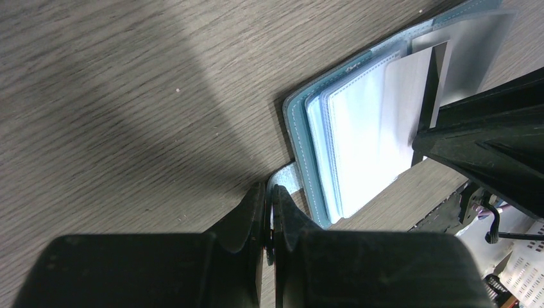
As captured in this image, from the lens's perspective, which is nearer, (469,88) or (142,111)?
(142,111)

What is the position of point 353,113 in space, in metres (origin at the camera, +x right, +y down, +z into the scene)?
(0.043, -0.021, 0.145)

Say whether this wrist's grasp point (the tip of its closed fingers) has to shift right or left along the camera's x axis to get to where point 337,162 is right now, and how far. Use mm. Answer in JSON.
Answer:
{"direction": "right", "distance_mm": 40}

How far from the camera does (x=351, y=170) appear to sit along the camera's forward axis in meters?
0.167

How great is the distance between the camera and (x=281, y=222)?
0.295ft

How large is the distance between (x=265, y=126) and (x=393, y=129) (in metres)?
0.086

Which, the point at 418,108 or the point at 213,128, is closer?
the point at 213,128

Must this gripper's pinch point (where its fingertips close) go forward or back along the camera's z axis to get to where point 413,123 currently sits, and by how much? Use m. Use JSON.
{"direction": "forward", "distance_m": 0.027}

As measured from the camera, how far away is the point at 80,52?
0.085 metres

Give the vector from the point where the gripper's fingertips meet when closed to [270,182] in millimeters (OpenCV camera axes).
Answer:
(2, -3, 2)

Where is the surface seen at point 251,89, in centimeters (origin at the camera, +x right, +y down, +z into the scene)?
(-0.9, -2.8, 12.1)

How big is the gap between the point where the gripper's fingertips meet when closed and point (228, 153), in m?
0.032

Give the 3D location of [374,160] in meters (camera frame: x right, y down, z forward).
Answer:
(0.065, 0.003, 0.175)

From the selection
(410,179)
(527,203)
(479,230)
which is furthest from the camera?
(479,230)

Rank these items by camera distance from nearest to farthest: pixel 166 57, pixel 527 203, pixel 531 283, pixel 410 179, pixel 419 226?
pixel 166 57
pixel 527 203
pixel 410 179
pixel 419 226
pixel 531 283

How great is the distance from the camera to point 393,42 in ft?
0.475

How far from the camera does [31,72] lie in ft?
0.267

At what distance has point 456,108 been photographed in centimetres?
18.0

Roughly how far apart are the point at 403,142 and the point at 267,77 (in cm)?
11.0

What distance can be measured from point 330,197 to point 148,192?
10.2cm

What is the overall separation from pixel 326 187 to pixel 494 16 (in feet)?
0.528

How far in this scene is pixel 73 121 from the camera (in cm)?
9.3

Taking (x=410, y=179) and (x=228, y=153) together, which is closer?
(x=228, y=153)

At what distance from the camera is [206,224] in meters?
0.145

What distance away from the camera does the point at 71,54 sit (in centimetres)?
8.4

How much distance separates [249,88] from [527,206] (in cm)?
16.2

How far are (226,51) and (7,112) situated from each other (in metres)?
0.073
